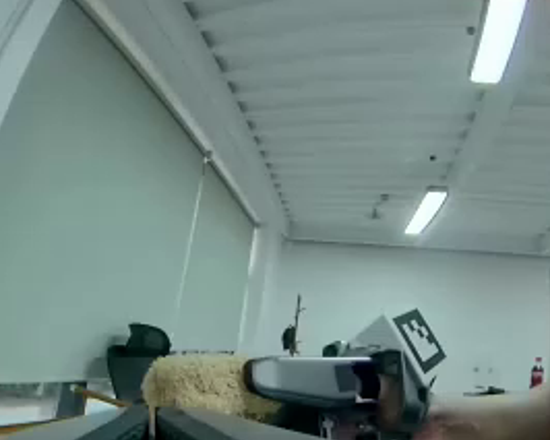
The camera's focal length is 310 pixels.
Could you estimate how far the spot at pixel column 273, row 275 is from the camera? 14.7 feet
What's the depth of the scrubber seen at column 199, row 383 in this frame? 0.6 feet
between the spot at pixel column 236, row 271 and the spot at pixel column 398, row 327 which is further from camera The spot at pixel column 236, row 271
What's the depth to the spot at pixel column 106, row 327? 4.7 feet
